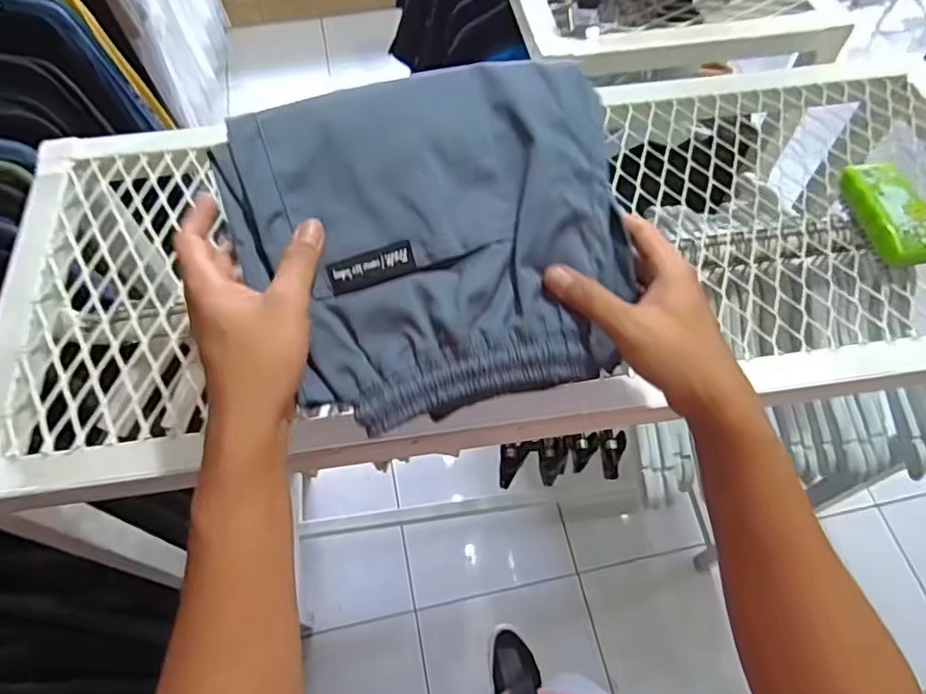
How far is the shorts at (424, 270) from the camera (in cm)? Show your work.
Opposite edges: (246, 284), (613, 192)
Physical size ≈ 25.2 cm
Size in pixels = sqrt((613 - 246)^2 + (284 - 192)^2) = 378 px
Focal length ≈ 600 px
Depth = focal length * physical size / size in pixels = 600 * 25.2 / 378 = 40.0 cm
